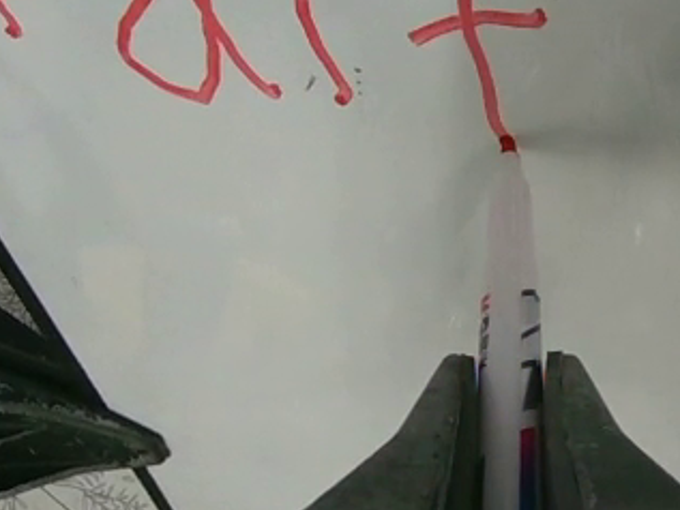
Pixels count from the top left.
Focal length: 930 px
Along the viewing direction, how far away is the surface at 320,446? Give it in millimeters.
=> 293 mm
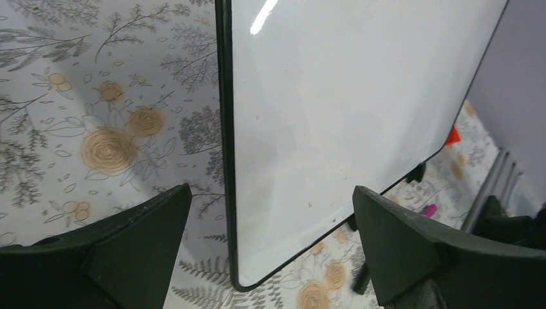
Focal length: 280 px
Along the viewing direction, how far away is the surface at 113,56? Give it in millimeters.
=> 255 mm
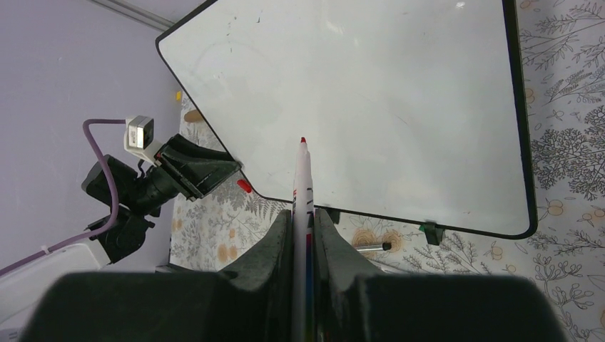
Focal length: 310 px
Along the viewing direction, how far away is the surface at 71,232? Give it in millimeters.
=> 757 mm
